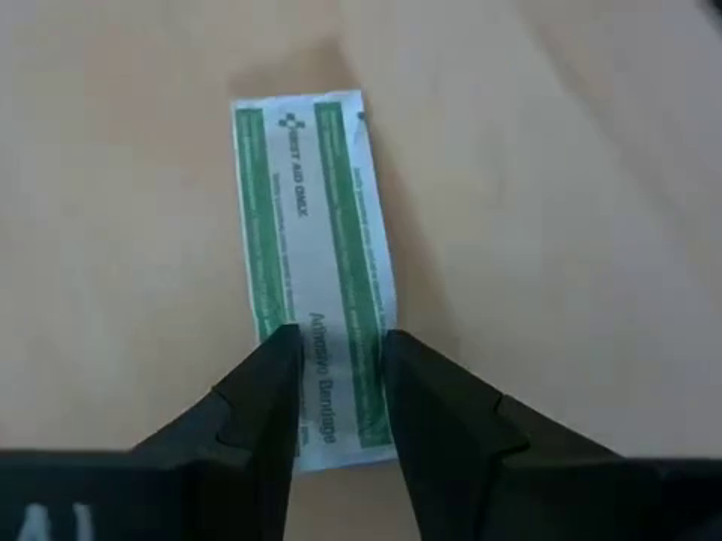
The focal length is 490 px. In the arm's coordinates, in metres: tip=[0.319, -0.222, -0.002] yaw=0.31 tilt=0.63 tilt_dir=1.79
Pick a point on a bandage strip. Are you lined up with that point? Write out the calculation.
Bandage strip: at (316, 271)
Spot straight below the gripper: (347, 360)
Gap right in the picture: about -0.007 m
Gap up in the picture: about 0.021 m
Picture right, in the arm's axes = (cos(yaw), sin(yaw)) = (cos(0.31), sin(0.31)) = (0.952, 0.305)
Picture up, in the arm's axes = (-sin(yaw), cos(yaw)) = (-0.305, 0.952)
Move = gap right * picture right + gap up * picture up = -0.007 * (0.952, 0.305) + 0.021 * (-0.305, 0.952) = (-0.013, 0.018) m
Target = tip + move = (0.319, -0.222) + (-0.013, 0.018) = (0.306, -0.204) m
Distance to move = sqrt((-0.013)^2 + 0.018^2) = 0.022 m
Lined up (within 0.02 m)? 0.022 >= 0.02, so no
